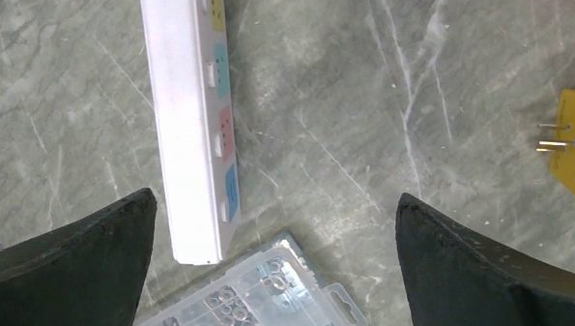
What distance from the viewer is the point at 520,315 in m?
0.068

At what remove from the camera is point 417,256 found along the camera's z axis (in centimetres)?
12.3

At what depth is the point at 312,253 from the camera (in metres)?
0.335

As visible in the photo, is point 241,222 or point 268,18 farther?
point 241,222

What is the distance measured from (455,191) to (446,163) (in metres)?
0.022

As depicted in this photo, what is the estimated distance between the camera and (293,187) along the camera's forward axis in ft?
1.051

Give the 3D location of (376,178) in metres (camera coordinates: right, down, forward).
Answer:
(0.066, 0.011, 0.311)

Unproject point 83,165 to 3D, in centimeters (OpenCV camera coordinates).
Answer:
(-16.3, 0.2, 33.4)

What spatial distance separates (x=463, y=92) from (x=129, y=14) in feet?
0.799

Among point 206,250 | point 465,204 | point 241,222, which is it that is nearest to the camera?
point 206,250

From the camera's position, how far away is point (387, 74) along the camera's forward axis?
289 mm

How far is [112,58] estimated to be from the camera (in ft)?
1.008

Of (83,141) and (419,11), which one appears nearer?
(419,11)

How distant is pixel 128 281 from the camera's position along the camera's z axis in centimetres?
12.4

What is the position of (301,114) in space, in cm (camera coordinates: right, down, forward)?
(1.0, -3.5, 30.4)

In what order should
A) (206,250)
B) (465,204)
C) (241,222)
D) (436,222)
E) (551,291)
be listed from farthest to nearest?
(241,222) → (465,204) → (206,250) → (436,222) → (551,291)

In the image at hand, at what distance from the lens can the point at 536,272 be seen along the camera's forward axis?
0.081 metres

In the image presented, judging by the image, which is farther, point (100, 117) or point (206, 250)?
point (100, 117)

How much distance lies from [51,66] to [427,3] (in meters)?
0.277

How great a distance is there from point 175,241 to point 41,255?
0.559 ft

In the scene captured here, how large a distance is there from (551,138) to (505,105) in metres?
0.041

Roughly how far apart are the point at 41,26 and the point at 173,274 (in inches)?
8.59

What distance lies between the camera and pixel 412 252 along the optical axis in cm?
12.8
